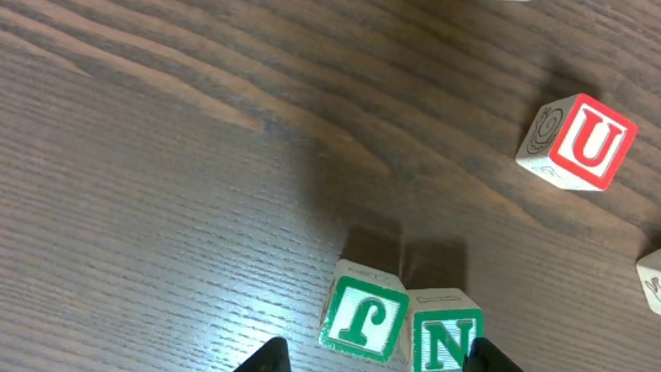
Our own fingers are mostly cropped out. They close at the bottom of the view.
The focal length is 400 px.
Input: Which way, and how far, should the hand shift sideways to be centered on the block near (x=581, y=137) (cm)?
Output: Estimate: 8.4 cm right.
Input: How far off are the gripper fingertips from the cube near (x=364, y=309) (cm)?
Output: 6.2 cm away.
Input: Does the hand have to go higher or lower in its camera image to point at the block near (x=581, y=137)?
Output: Should be up.
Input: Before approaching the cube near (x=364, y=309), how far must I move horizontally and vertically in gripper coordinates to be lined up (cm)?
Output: Move the gripper 0.3 cm left and 2.9 cm down.
